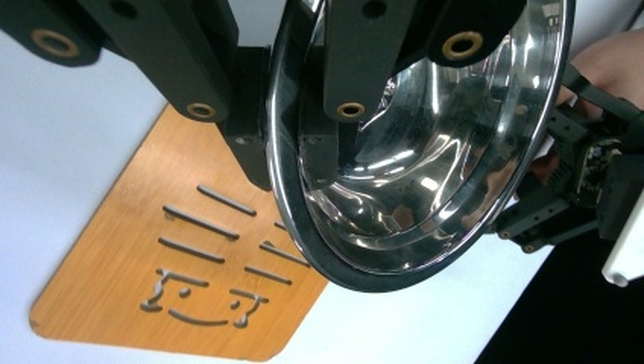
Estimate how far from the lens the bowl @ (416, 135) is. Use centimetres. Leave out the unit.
15.9
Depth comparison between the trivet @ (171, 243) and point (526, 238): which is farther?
point (526, 238)
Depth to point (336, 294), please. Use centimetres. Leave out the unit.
23.4
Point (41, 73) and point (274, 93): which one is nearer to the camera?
point (274, 93)
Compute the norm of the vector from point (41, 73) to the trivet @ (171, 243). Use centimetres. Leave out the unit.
8.3
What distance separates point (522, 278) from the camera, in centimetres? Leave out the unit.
41.3
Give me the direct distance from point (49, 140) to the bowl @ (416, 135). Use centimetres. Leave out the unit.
15.1
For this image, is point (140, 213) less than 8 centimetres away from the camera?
No.
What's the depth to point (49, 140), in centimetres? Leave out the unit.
12.0
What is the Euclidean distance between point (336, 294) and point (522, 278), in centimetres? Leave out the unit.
30.3
